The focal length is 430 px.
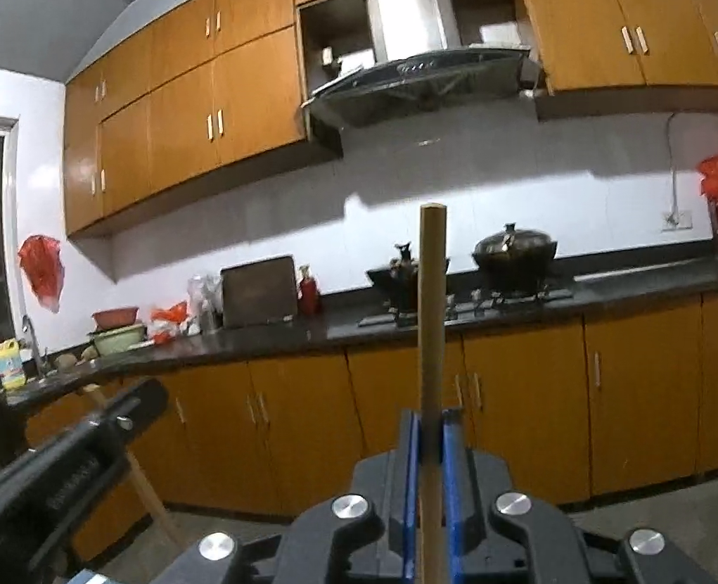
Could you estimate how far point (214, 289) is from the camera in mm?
2136

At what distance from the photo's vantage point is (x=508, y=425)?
1285 millimetres

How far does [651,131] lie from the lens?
4.950 feet

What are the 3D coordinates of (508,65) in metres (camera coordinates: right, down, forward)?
(0.510, -0.834, 1.350)

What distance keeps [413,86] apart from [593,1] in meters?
0.812

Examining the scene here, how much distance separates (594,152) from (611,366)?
39.03 inches

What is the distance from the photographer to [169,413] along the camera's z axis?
1.704 m

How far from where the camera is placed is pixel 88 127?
6.515 ft

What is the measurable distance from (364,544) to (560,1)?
71.35 inches

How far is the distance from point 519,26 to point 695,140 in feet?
3.151

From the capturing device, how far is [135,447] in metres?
1.818

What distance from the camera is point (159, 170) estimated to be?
6.017 ft

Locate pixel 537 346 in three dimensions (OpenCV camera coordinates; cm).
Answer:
(54.1, 16.4, 122.9)

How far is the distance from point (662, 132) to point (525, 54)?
2.673 feet

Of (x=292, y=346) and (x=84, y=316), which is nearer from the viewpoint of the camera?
(x=292, y=346)

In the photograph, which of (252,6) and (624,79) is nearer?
(624,79)

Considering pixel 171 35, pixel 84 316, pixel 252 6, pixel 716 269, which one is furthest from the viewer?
pixel 84 316

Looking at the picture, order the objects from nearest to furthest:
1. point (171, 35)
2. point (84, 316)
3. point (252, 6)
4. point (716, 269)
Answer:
point (716, 269)
point (252, 6)
point (171, 35)
point (84, 316)

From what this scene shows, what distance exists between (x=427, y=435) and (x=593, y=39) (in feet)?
5.601

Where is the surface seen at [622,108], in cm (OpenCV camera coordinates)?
(107.1, -80.6, 145.9)

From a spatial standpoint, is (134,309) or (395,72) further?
(134,309)

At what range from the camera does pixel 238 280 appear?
211.6cm

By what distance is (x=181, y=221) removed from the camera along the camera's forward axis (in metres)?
2.277
